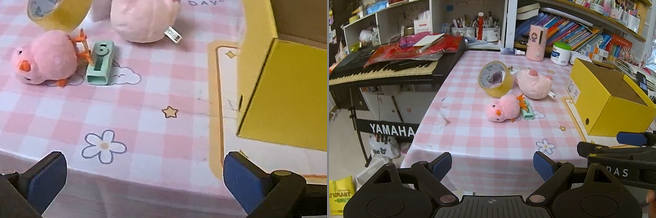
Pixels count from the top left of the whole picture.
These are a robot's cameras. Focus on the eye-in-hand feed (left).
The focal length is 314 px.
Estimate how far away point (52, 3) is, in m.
0.422
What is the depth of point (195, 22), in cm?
43.8
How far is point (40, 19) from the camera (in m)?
0.362
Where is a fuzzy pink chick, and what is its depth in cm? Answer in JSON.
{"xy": [48, 63], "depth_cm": 31.0}
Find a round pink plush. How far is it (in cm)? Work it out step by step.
Pixel: (144, 16)
Edges: (110, 9), (179, 13)
Size in the image = √((179 − 110)² + (13 − 9)²) = 69 px
True size ≈ 8.3 cm
Distance = focal length × true size / size in the image = 314 × 8.3 / 69 = 37.8 cm
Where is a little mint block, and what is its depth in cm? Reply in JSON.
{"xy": [101, 64], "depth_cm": 33.9}
